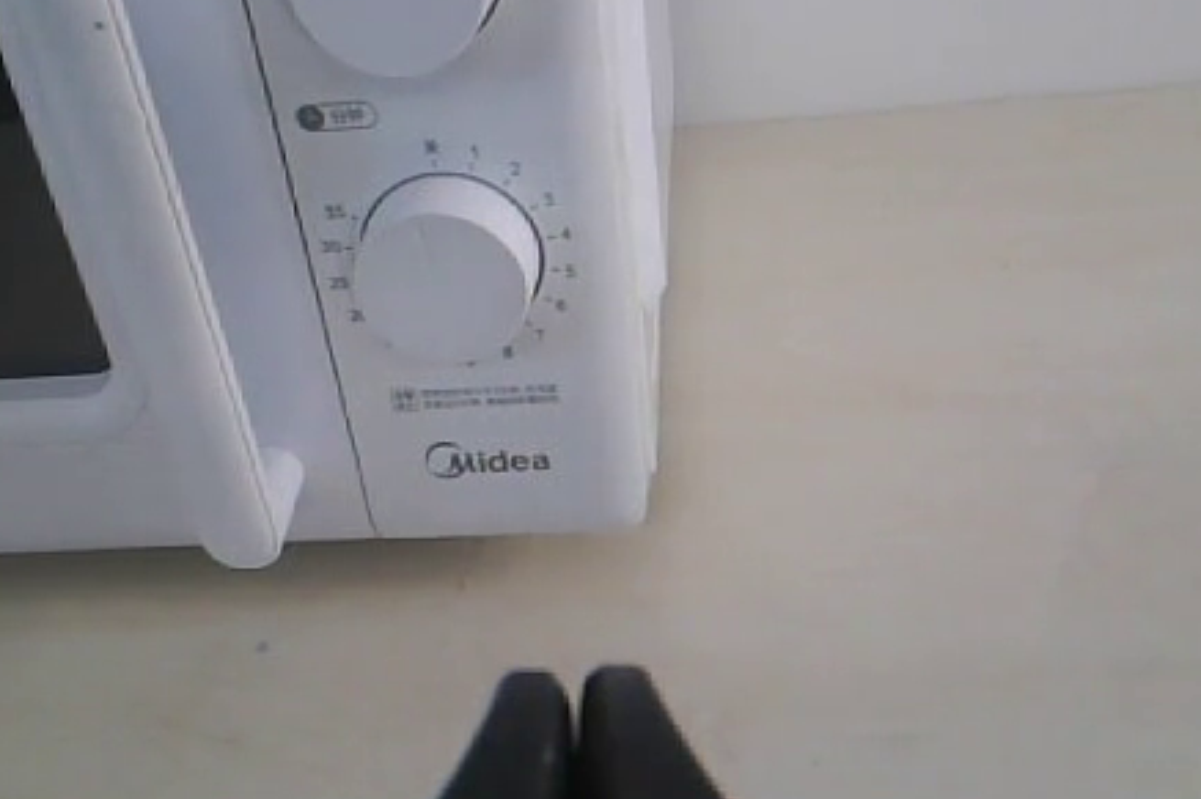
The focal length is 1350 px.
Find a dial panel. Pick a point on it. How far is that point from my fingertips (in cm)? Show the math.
Where the fingertips would meet: at (575, 764), depth ≈ 12.0 cm
Dial panel: at (452, 270), depth ≈ 32.7 cm
Ahead = object depth - fingertip depth = 32.7 - 12.0 = 20.7 cm
Right of the fingertips ≈ -3.1 cm
Down from the fingertips ≈ -6.5 cm
Total distance = sqrt(ahead^2 + right^2 + down^2) = sqrt(20.7^2 + (-3.1)^2 + (-6.5)^2) = 21.9 cm
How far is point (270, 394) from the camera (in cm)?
36.5
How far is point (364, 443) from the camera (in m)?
0.374
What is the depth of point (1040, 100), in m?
0.664
